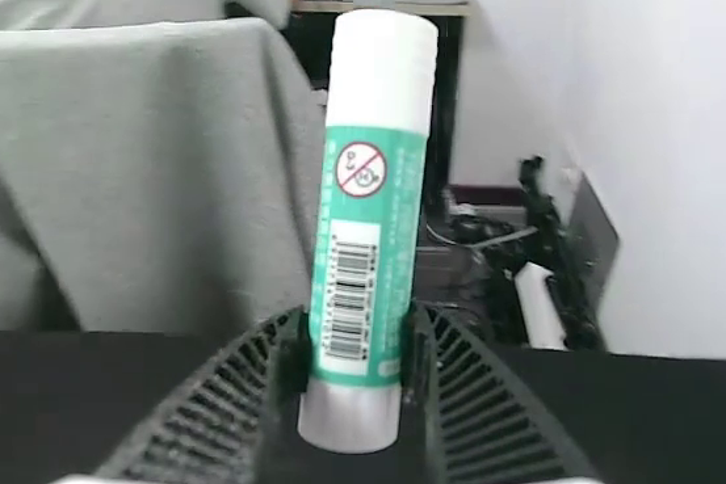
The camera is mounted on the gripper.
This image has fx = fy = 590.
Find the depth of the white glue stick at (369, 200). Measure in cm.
12.6
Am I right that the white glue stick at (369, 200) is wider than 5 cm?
No.
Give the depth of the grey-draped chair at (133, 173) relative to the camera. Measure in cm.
56.9
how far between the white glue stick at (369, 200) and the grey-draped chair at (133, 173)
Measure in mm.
504
